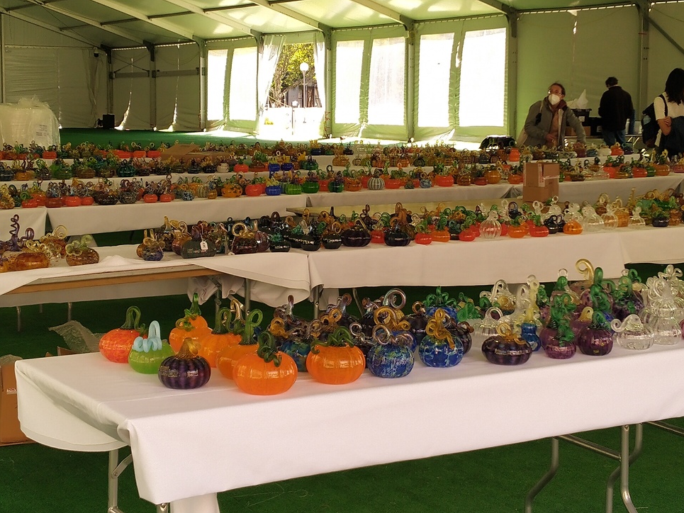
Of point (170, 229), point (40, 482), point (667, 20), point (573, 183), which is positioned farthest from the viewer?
point (667, 20)

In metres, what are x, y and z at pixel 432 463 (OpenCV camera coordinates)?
(0.37, 0.84, 4.50)

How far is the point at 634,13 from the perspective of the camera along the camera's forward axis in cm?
1889

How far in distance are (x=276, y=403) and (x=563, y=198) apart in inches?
265

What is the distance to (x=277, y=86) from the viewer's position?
28698 mm

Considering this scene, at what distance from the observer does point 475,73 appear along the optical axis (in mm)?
22645

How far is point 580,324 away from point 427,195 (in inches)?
218

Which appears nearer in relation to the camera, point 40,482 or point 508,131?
point 40,482

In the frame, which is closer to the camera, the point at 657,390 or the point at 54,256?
the point at 657,390

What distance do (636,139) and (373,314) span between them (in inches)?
457

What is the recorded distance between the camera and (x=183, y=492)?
253cm

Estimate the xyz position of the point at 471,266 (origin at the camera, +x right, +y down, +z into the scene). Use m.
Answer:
(0.71, 0.05, 6.03)

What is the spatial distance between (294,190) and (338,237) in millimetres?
2654

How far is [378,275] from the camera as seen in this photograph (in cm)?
580

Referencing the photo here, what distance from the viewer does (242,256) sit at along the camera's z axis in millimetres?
5410

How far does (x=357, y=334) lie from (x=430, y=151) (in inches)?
370

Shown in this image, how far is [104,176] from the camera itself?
9084 millimetres

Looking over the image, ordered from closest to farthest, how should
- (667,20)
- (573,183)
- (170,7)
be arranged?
(573,183) < (667,20) < (170,7)

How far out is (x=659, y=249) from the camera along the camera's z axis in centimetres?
669

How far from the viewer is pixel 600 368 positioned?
118 inches

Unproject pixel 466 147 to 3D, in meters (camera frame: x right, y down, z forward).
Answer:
(2.64, -2.34, 22.99)

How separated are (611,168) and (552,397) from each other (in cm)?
726

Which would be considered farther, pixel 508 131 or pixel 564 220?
pixel 508 131
